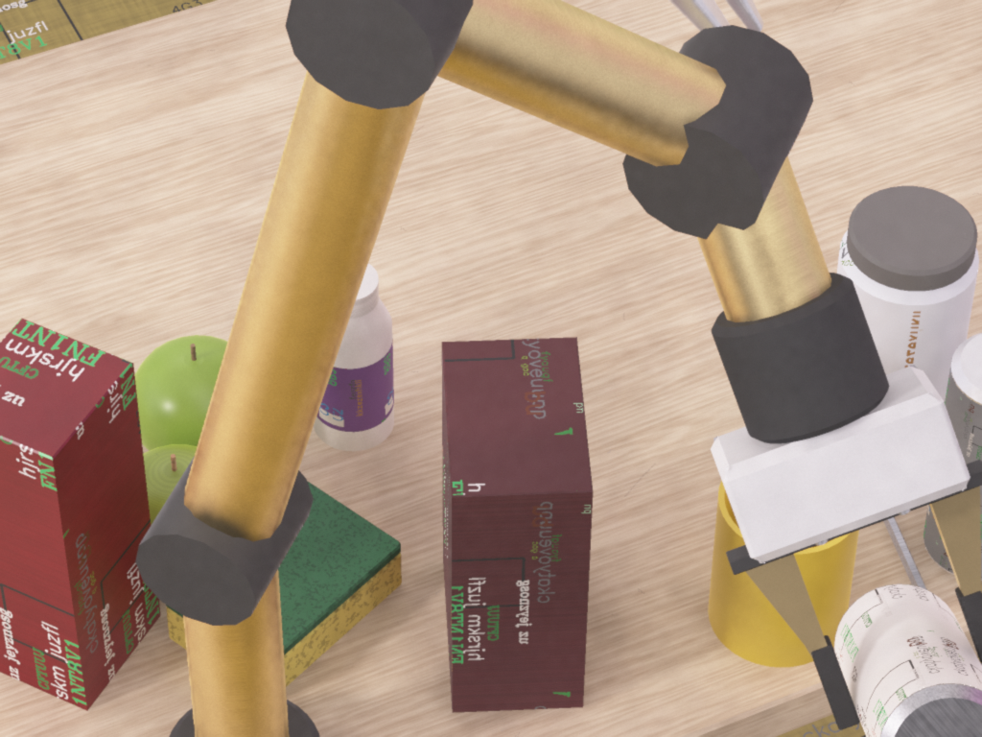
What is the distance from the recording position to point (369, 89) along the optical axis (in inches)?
43.89

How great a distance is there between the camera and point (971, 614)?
1263 mm

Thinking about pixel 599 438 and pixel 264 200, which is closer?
pixel 599 438

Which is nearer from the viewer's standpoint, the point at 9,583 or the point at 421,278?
the point at 9,583

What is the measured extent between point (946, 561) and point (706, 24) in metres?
0.31

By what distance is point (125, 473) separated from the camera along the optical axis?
149.2 centimetres

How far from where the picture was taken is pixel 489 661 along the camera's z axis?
1.52m

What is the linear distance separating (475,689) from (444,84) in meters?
0.46

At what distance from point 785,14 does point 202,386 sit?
19.24 inches

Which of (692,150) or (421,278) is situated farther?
(421,278)

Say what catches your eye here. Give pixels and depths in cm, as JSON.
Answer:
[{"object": "bottle", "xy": [361, 377], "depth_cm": 162.8}]

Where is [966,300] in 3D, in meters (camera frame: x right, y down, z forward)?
(0.239, -0.034, 1.610)

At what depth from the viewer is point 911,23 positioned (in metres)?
1.91

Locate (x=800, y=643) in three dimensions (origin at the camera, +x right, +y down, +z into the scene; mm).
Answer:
(151, 134, 1560)

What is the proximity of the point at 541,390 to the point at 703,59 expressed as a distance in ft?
0.99

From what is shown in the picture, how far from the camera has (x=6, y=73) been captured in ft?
6.13

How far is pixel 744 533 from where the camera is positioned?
123.3 centimetres

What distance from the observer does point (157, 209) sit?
1.79 metres
